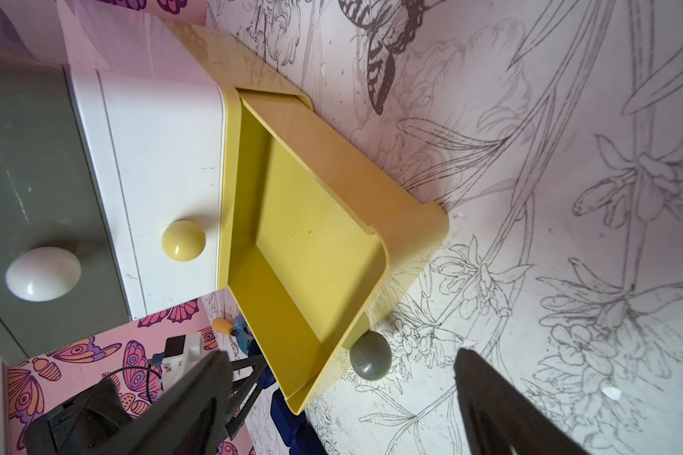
Q1. Please report the left/right offset of the pulled-out yellow bottom drawer @ 309,215 from the gripper. Reply in plain English.
A1. The horizontal offset in the image from the tool tip to the pulled-out yellow bottom drawer @ 309,215 is 1.2 inches to the left.

Q2. How far away does the pulled-out yellow bottom drawer @ 309,215 sit from the point where this was shot? Reply in plain English.
A2. In camera coordinates, the pulled-out yellow bottom drawer @ 309,215 has a depth of 9.4 inches.

